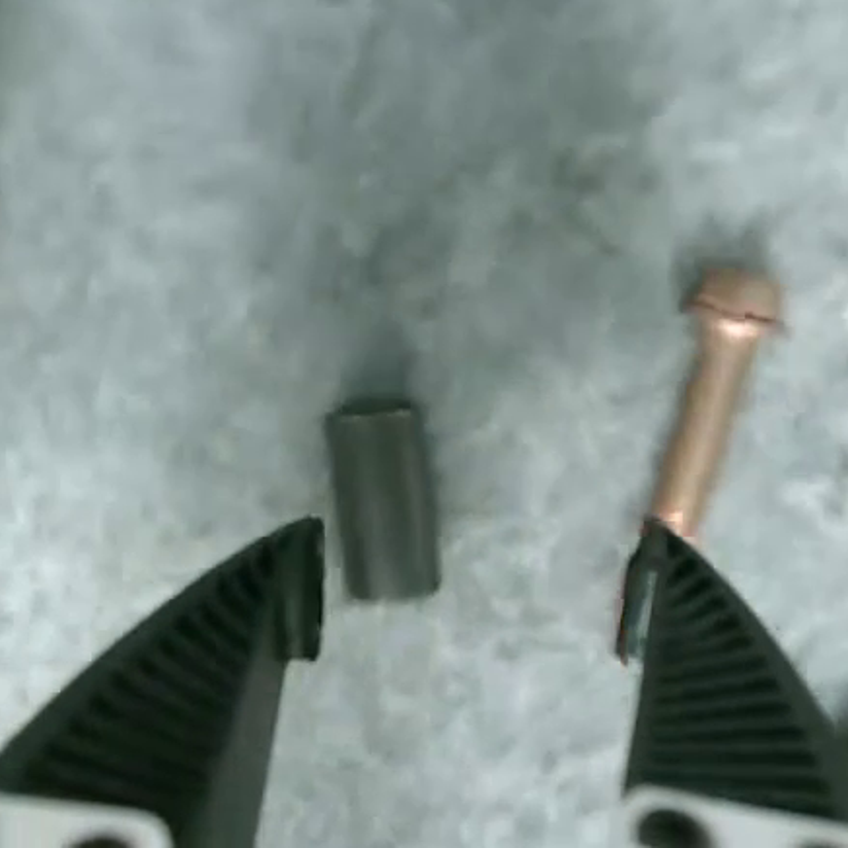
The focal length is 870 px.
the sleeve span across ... 18 mm
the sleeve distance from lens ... 147 mm
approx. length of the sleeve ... 35 mm
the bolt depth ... 153 mm
